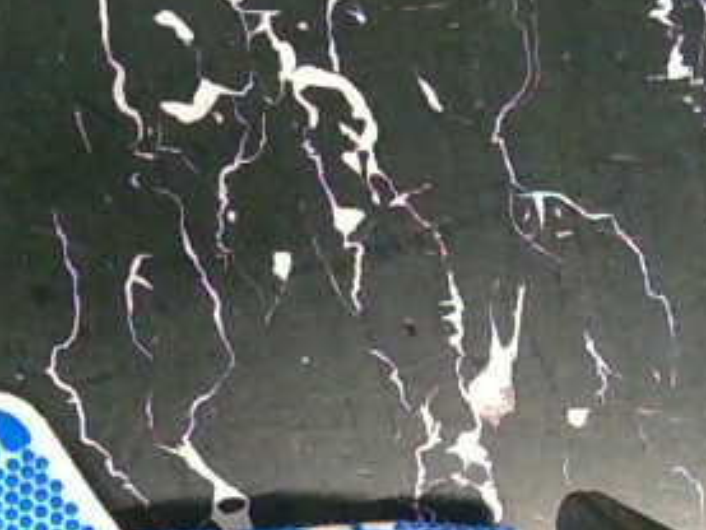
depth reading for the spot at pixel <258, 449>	265 mm
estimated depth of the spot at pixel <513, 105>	278 mm
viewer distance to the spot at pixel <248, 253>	267 mm
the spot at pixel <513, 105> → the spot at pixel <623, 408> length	87 mm
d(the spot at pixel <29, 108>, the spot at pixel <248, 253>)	69 mm
